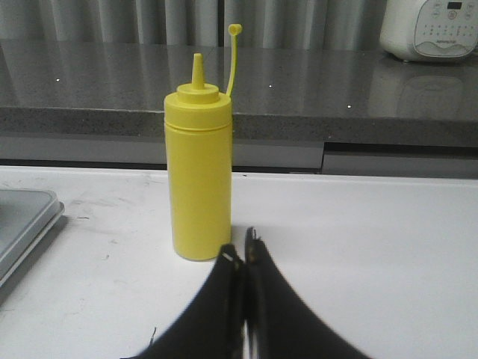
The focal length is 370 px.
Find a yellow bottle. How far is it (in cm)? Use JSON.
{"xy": [198, 111], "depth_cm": 30.8}
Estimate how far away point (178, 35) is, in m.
1.072
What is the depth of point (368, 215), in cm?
46.1
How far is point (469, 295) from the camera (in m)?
0.343
